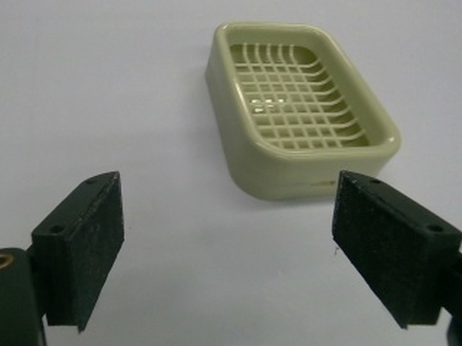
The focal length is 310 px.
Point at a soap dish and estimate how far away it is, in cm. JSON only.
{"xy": [299, 104], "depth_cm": 19.2}
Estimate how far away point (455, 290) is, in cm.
6.4
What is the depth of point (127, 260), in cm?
14.0
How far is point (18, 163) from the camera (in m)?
0.164
